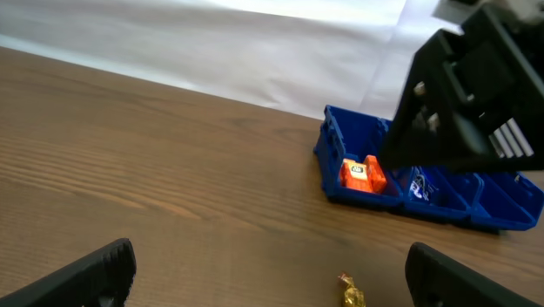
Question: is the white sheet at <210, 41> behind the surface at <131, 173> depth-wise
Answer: Yes.

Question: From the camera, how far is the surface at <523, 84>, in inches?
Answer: 4.6

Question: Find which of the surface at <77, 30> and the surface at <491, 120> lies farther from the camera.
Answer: surface at <77, 30>

